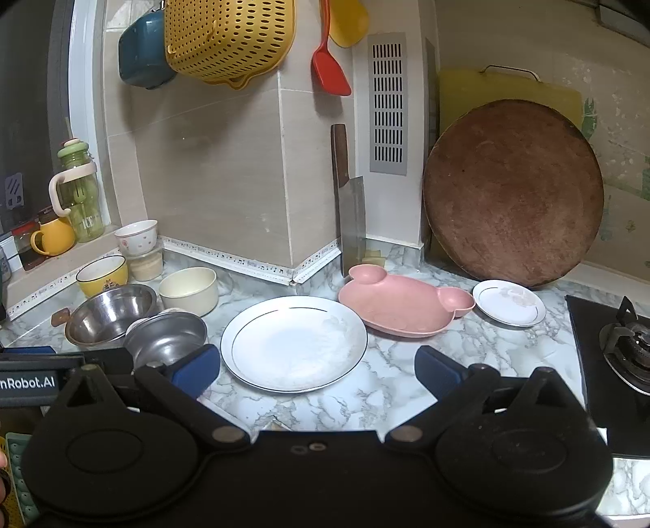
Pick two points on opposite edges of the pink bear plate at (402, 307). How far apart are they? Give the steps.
Actual size ~ 19.6 cm
Opposite edges: (341, 288), (453, 319)
Size in pixels = sqrt((453 - 341)**2 + (319 - 288)**2) = 116 px
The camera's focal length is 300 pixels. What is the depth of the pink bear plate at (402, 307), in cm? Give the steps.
Depth = focal length * actual size / size in pixels = 300 * 19.6 / 116 = 50.7 cm
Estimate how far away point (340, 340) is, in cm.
43.1
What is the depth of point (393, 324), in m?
0.470
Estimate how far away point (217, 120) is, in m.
0.440
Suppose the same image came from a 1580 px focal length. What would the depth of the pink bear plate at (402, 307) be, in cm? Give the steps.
Depth = focal length * actual size / size in pixels = 1580 * 19.6 / 116 = 267.0 cm
